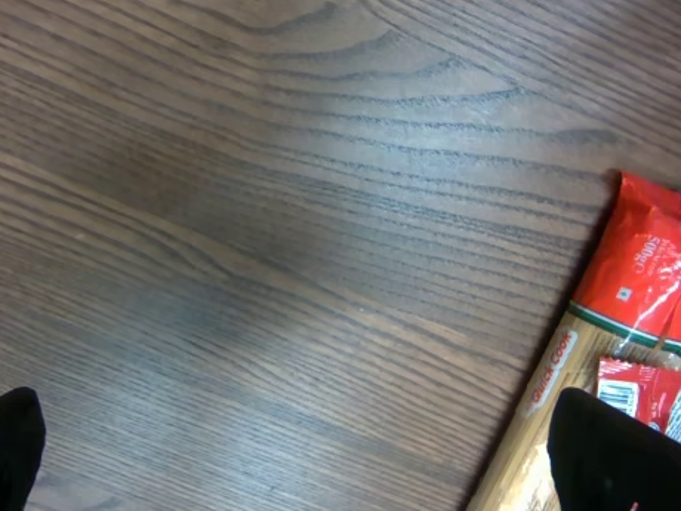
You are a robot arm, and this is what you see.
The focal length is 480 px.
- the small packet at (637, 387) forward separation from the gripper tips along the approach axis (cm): 9.3
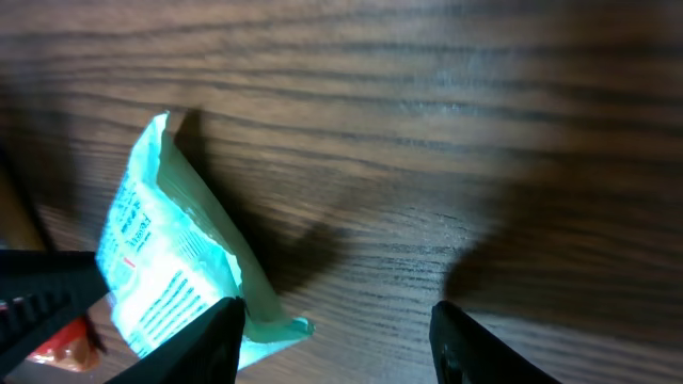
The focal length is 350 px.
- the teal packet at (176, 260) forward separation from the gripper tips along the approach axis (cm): 1.8
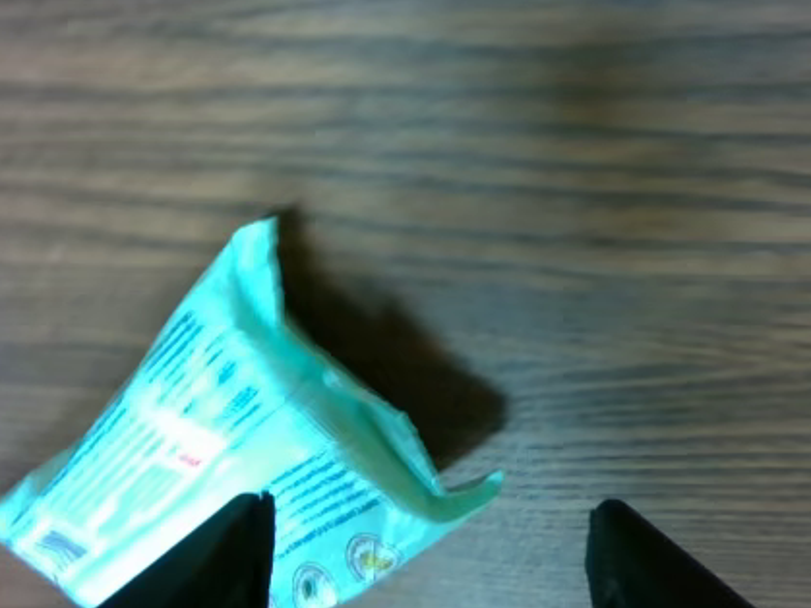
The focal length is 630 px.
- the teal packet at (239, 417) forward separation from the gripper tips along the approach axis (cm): 3.4
